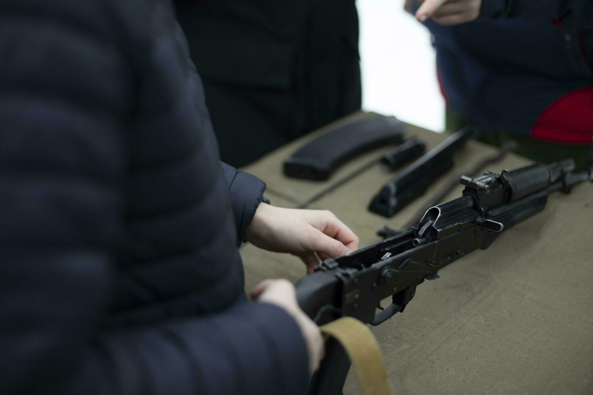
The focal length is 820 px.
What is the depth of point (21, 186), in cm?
62.1
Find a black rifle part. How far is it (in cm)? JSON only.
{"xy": [448, 189], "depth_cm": 125.1}
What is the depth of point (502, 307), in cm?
102.1
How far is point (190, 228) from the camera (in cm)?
72.1
